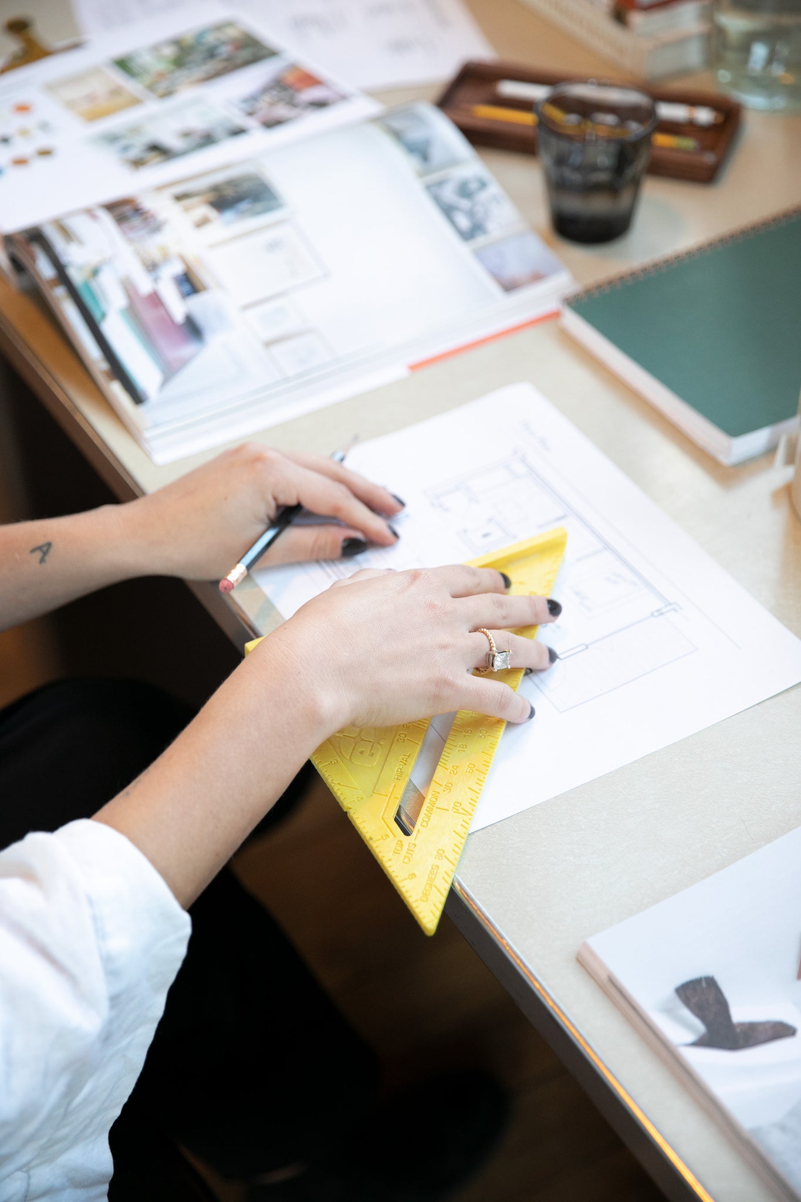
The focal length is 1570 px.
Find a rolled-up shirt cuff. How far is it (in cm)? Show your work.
Location: (128, 917)
Edge pixels: (93, 819), (160, 1013)
Apparent span = √((160 − 93)² + (1013 − 819)²) = 205 px
Real span ≈ 10.9 cm
Depth = focal length × real span ÷ apparent span = 1570 × 10.9 ÷ 205 = 83.5 cm
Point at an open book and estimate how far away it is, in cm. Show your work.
Location: (291, 278)
Edge pixels: (65, 326), (521, 225)
Apparent span = √((521 − 65)² + (326 − 225)²) = 467 px
Real span ≈ 34.3 cm
Depth = focal length × real span ÷ apparent span = 1570 × 34.3 ÷ 467 = 115.3 cm
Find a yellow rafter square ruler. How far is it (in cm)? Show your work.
Location: (454, 775)
Edge pixels: (382, 865), (551, 530)
Apparent span = √((551 − 382)² + (865 − 530)²) = 375 px
Real span ≈ 21.5 cm
Depth = focal length × real span ÷ apparent span = 1570 × 21.5 ÷ 375 = 90.0 cm
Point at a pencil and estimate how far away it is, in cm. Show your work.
Location: (531, 121)
Edge pixels: (471, 110), (699, 145)
Apparent span = √((699 − 471)² + (145 − 110)²) = 231 px
Real span ≈ 18.6 cm
Depth = focal length × real span ÷ apparent span = 1570 × 18.6 ÷ 231 = 126.4 cm
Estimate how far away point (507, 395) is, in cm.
109.6
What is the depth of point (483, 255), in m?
1.168
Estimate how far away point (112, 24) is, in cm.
137.4
